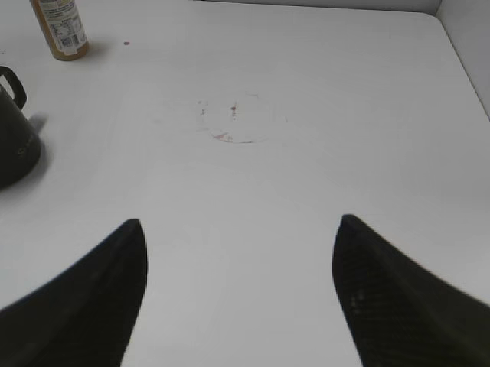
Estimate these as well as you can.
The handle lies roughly 42.3 cm from the fingertips.
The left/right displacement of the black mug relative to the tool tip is 21.4 cm to the left.
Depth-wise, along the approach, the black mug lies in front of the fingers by 25.6 cm.
